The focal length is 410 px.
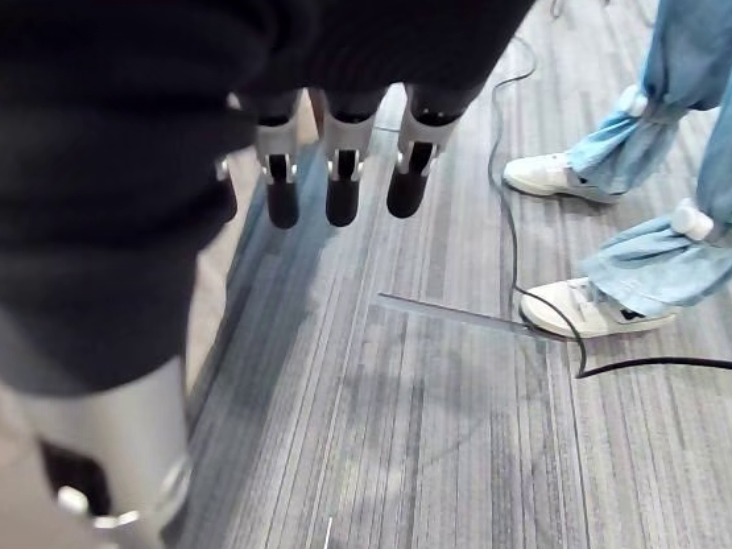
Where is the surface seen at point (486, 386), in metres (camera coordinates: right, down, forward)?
(0.176, 0.165, 0.613)

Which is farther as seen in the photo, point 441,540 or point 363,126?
point 441,540

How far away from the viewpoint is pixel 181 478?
0.083 meters

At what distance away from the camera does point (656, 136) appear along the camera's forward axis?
74.8 cm

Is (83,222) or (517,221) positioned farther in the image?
(517,221)

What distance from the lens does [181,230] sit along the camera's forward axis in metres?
0.060

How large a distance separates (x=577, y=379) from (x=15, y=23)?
709 mm

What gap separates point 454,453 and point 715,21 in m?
0.645

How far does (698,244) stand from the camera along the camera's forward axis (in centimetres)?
55.4

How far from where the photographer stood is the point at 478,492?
0.518m

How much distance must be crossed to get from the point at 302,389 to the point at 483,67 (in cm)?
55.0

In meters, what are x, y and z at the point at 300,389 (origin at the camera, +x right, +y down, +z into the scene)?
(-0.096, 0.168, 0.583)

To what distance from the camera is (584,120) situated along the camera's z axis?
1020 millimetres

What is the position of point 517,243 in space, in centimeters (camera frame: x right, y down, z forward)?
(27.9, -5.5, 79.6)

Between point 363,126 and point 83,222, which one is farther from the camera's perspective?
point 363,126

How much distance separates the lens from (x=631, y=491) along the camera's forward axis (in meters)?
0.535

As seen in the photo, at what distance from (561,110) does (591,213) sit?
327 mm

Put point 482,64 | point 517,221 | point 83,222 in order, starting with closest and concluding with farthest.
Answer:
point 83,222, point 482,64, point 517,221

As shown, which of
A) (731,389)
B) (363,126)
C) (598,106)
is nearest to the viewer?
(363,126)

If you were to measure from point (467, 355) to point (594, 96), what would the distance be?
79.8cm

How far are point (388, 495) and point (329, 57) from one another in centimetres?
53.6

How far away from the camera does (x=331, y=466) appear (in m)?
0.521

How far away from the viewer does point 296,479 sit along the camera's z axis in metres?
0.507
